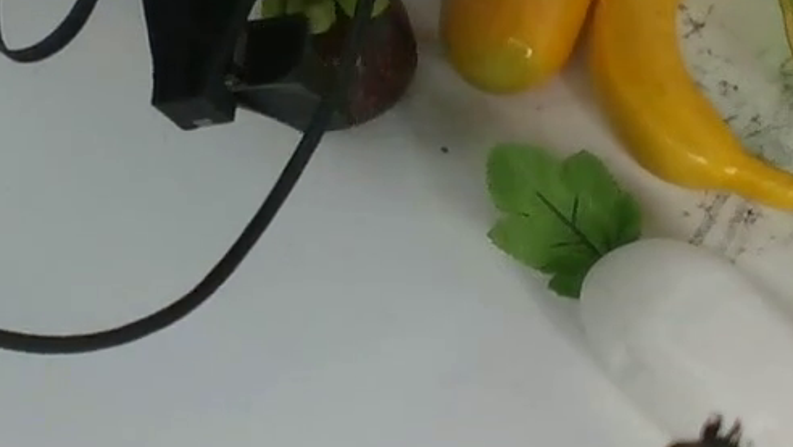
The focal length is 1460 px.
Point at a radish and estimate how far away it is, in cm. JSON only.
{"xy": [700, 349], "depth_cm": 47.4}
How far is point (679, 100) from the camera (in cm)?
55.2
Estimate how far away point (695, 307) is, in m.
0.480
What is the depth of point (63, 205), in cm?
58.8
